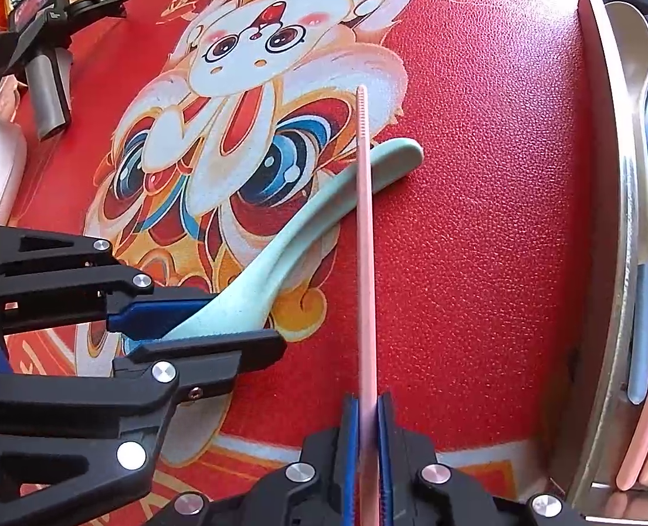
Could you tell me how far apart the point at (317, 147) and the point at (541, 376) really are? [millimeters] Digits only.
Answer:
138
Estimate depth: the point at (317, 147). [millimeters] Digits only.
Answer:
166
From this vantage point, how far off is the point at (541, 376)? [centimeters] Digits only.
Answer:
10.8
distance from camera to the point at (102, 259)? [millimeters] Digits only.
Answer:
123
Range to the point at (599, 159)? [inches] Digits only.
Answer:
4.7
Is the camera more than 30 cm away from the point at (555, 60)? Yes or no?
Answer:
no
